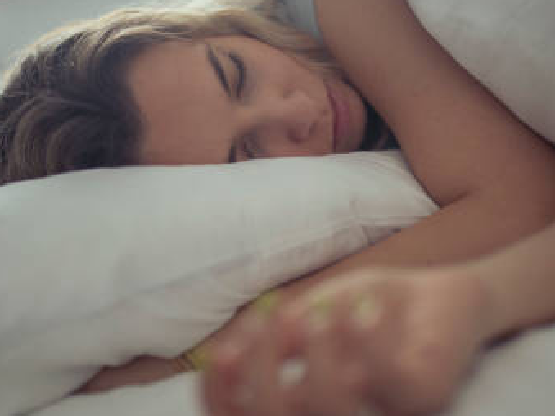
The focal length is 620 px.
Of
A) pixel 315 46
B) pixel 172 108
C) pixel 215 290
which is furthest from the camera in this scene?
pixel 315 46

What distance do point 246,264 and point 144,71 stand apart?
0.84 feet

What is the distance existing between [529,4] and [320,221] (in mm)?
259

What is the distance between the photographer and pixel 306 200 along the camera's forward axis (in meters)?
0.54

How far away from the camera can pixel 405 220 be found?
591mm

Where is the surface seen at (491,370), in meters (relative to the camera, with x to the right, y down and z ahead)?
(0.13, 0.10, 0.36)

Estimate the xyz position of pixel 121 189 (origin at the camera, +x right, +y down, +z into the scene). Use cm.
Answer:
(-13, -2, 54)

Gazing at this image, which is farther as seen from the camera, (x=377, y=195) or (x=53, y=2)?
(x=53, y=2)

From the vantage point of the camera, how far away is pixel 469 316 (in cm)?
33

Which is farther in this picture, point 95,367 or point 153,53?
point 153,53

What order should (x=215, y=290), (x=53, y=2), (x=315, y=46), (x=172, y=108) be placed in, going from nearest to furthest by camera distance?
(x=215, y=290) < (x=172, y=108) < (x=315, y=46) < (x=53, y=2)

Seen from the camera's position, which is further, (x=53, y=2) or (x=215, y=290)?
(x=53, y=2)

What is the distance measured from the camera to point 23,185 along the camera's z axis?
565 mm

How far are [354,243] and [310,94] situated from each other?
0.22m

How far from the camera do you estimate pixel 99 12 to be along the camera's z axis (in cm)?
235

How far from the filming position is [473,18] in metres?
0.55

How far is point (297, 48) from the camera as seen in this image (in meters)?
0.77

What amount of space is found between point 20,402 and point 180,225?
19 centimetres

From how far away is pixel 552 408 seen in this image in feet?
1.06

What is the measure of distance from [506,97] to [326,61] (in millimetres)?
290

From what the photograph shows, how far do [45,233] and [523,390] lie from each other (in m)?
0.36

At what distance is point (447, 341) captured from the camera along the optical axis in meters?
0.30

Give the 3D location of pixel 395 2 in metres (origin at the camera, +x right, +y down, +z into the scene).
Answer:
(0.13, -0.23, 0.68)
